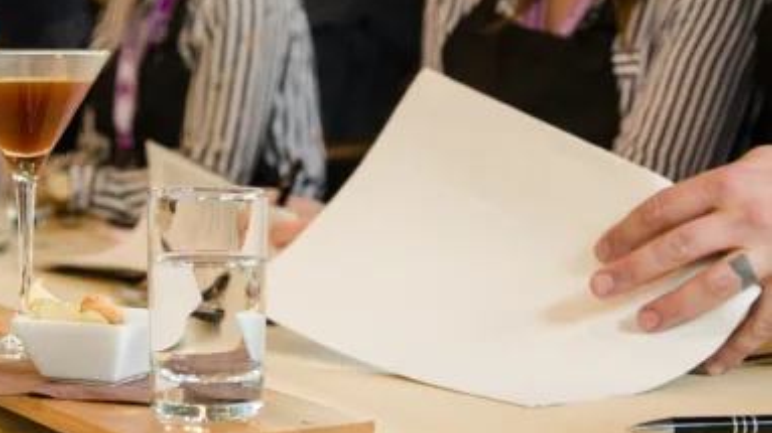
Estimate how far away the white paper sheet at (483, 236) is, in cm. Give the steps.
Endpoints: (341, 190), (708, 359)
Physical size ≈ 26.0 cm
Size in the image = √((708 - 341)² + (359 - 190)²) = 404 px
Focal length ≈ 3240 px
Distance = focal length × physical size / size in the image = 3240 × 26.0 / 404 = 208.5 cm
